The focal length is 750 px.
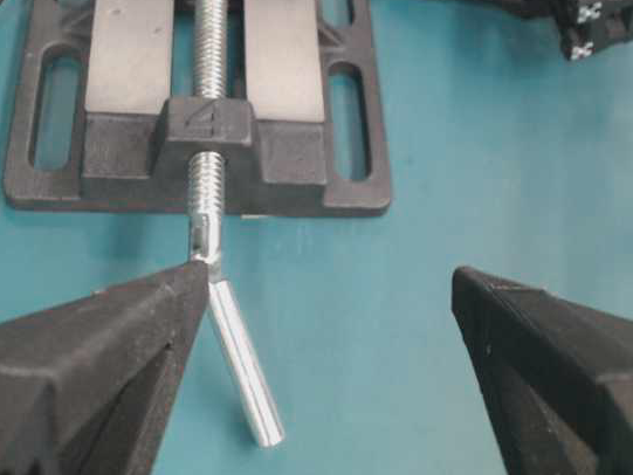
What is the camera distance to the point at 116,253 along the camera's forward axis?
12.35 inches

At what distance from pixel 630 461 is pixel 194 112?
22.8cm

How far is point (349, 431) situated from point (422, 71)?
19.4 cm

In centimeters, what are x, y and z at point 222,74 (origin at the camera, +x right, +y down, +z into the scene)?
(-3.9, -6.7, 31.2)

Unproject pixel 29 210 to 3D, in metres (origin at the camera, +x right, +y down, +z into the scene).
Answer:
(-0.120, -0.011, 0.314)

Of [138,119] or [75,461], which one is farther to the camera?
[138,119]

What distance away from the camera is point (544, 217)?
1.180 feet

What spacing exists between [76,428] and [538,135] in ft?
1.082

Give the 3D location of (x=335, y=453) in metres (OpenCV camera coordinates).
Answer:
(0.007, 0.084, 0.289)

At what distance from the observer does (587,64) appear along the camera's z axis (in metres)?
0.415

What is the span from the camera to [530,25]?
0.422 metres

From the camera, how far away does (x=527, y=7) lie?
0.401m

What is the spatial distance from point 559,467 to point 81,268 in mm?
228

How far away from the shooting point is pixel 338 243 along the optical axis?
33.4 cm

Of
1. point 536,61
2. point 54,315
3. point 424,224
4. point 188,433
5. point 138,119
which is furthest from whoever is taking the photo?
point 536,61

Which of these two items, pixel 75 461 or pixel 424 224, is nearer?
pixel 75 461

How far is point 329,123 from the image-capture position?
355 mm

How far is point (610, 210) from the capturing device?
1.208ft

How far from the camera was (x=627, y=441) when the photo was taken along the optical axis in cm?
9.2

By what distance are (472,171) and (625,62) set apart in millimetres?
130

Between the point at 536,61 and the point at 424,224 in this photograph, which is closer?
the point at 424,224

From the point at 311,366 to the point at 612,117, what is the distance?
21.8cm

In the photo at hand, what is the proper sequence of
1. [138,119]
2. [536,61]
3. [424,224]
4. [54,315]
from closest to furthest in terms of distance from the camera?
[54,315] < [138,119] < [424,224] < [536,61]
